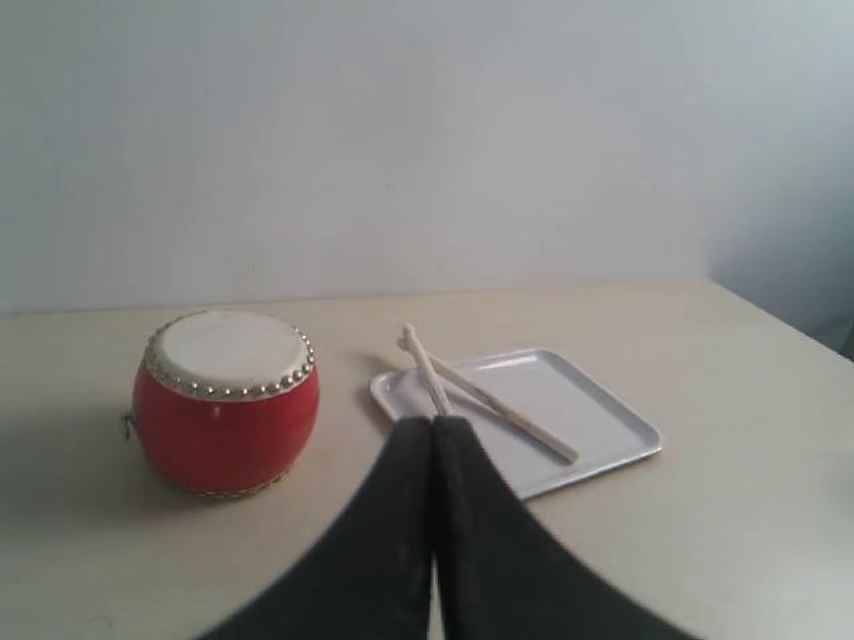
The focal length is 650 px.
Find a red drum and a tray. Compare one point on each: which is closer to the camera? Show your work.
Red drum: pixel (227, 392), depth ≈ 45.7 cm
Tray: pixel (535, 380), depth ≈ 73.4 cm
Comparison: 45.7 < 73.4
Closer: red drum
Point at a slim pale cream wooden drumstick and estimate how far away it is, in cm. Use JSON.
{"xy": [541, 434], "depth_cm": 63.1}
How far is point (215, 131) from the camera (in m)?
0.671
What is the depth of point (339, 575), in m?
0.070
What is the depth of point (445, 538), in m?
0.091
